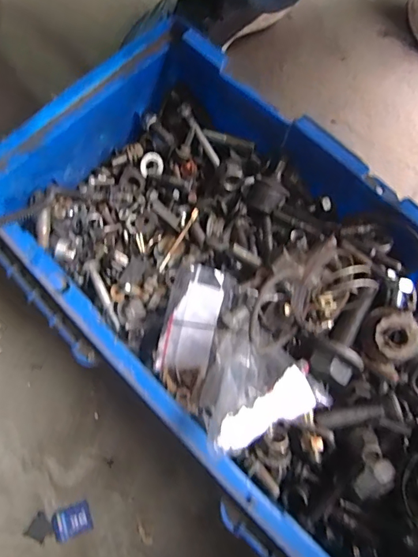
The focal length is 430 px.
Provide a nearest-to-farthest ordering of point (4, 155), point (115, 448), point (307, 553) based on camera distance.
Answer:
point (307, 553), point (4, 155), point (115, 448)

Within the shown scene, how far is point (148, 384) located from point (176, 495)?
188 millimetres

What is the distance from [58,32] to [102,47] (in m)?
0.06

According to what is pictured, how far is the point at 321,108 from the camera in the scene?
0.52m

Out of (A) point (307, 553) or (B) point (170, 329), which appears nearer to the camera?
(A) point (307, 553)

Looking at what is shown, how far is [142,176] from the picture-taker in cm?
39.1

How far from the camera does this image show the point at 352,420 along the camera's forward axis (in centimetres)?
31.2

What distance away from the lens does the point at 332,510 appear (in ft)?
1.04

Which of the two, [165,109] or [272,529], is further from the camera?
[165,109]

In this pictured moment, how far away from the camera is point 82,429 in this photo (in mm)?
413

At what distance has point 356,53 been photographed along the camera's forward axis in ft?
1.78

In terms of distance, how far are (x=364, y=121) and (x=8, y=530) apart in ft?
1.84

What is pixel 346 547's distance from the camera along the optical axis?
0.32 metres

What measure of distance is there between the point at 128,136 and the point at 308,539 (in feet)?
1.13

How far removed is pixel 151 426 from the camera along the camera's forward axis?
0.42m

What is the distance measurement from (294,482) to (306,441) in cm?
3.8

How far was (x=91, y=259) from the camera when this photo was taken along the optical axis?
1.199 feet

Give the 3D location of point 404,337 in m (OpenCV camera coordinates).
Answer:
(0.133, 0.039, 0.315)

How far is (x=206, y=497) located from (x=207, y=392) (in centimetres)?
16.2

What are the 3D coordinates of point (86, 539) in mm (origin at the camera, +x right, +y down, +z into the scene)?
(-108, 226, 394)

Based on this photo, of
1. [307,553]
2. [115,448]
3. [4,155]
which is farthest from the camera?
[115,448]

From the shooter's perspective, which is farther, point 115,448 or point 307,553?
point 115,448

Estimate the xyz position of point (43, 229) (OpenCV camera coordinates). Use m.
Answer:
(-0.138, -0.042, 0.348)
